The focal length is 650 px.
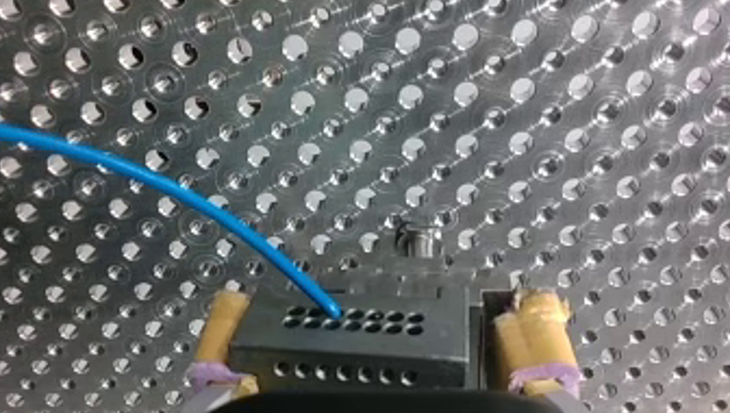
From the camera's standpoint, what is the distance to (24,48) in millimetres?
240

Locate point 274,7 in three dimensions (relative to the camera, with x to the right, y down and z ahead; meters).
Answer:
(-0.031, -0.069, 0.228)

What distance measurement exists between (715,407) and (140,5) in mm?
292

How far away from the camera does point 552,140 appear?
244 mm

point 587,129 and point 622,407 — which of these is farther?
point 622,407

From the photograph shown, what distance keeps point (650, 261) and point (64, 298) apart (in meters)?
0.25

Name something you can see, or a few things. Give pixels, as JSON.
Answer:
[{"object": "blue cable", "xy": [135, 172]}, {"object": "black connector block", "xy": [350, 338]}]

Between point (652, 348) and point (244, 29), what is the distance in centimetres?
21.4

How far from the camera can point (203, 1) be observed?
0.751ft

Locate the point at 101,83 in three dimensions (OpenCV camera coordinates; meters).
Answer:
(-0.097, -0.045, 0.244)

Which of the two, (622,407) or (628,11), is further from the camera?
(622,407)

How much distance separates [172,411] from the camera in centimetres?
31.2

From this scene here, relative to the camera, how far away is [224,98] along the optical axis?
0.800ft

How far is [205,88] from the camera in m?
0.24

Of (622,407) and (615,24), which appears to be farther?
(622,407)

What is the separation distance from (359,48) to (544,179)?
0.282 feet

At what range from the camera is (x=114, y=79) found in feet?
0.80

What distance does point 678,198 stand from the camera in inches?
9.87
